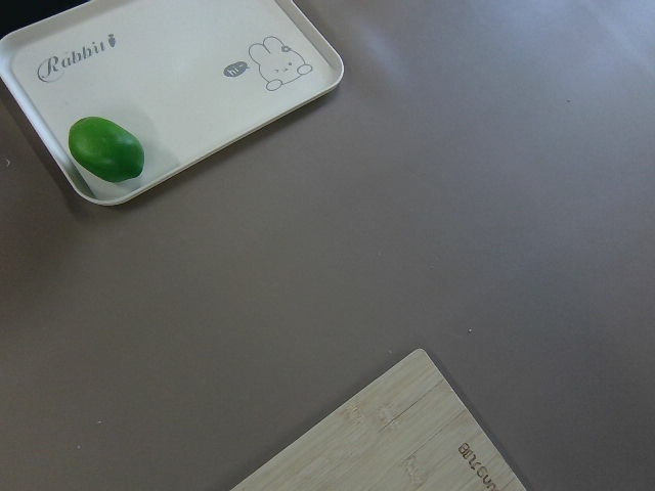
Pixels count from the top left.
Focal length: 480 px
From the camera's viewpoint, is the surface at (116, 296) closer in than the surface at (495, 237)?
Yes.

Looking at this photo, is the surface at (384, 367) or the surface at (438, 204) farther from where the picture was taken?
The surface at (438, 204).

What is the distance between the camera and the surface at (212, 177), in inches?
18.7 in.

